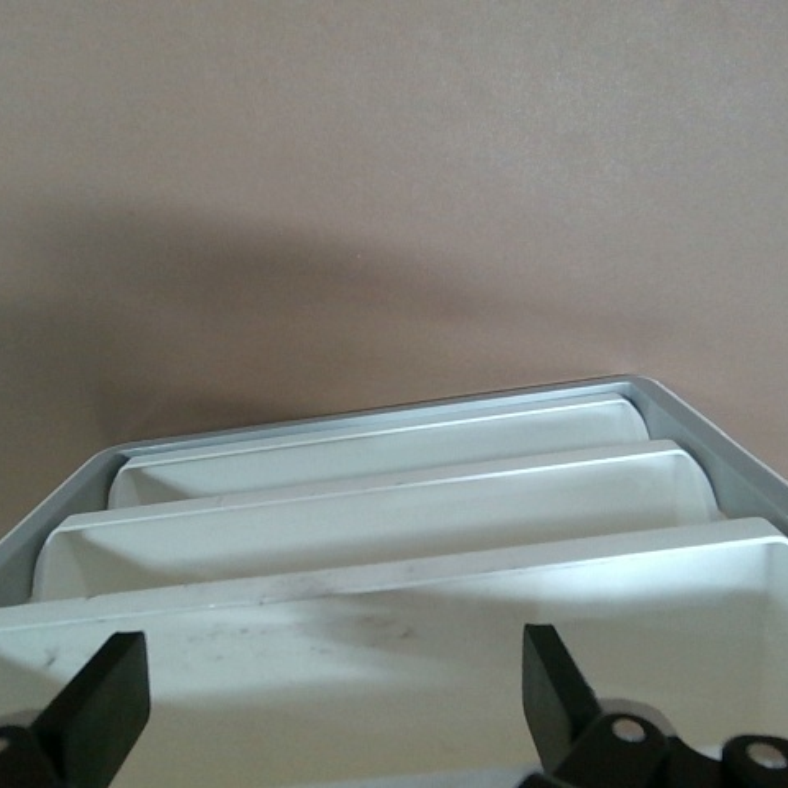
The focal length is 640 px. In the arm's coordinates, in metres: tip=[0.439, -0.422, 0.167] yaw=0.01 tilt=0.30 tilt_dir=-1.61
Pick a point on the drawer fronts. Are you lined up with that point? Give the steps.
Drawer fronts: pixel (334, 680)
Spot straight below the gripper: (342, 608)
Offset right in the image ≈ -0.003 m
Offset up in the image ≈ -0.025 m
Image right, in the arm's axes = (cos(yaw), sin(yaw)) = (cos(0.01), sin(0.01)) = (1.000, 0.010)
Image up, in the arm's axes = (-sin(yaw), cos(yaw)) = (-0.010, 1.000)
Move = offset right · image right + offset up · image up = -0.003 · (1.000, 0.010) + (-0.025) · (-0.010, 1.000) = (-0.003, -0.025) m
Target = tip + move = (0.439, -0.422) + (-0.003, -0.025) = (0.436, -0.447) m
Length of the move = √((-0.003)² + (-0.025)²) = 0.025 m
Lined up (within 0.02 m)? 0.025 ≥ 0.02, so no
